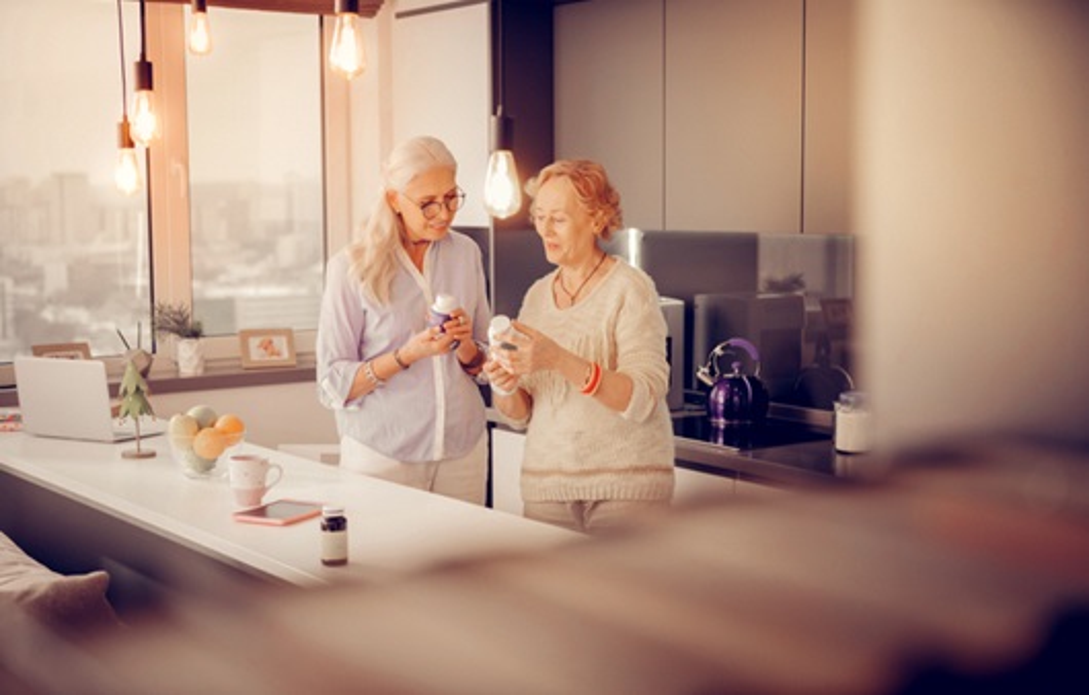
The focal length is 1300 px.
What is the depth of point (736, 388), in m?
3.40
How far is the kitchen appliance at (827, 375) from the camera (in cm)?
352.1
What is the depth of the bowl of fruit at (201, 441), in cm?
259.2
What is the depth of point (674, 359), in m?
3.77
